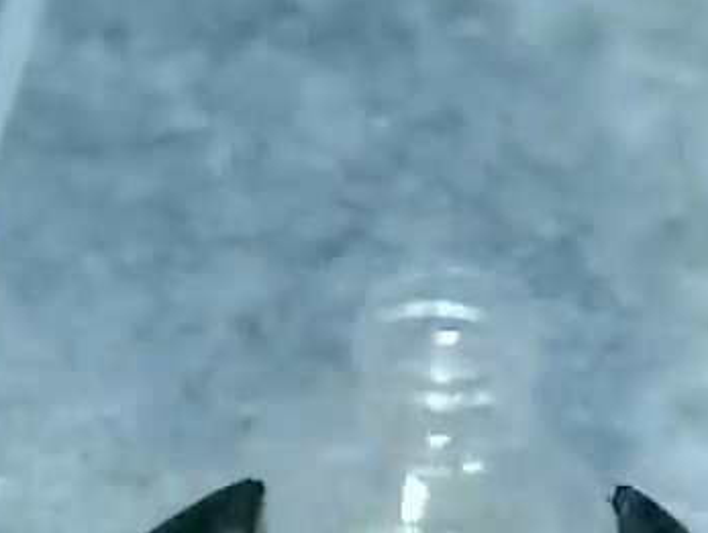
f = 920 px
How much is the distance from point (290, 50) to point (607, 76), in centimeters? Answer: 3.5cm.
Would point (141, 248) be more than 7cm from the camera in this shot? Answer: Yes.
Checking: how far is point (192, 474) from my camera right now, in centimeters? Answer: 12.7cm.
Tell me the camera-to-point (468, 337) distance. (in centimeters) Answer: 11.5cm.
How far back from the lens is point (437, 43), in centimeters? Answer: 10.3cm.
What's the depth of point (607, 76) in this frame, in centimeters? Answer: 10.3cm.
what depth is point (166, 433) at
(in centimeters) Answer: 12.5cm.
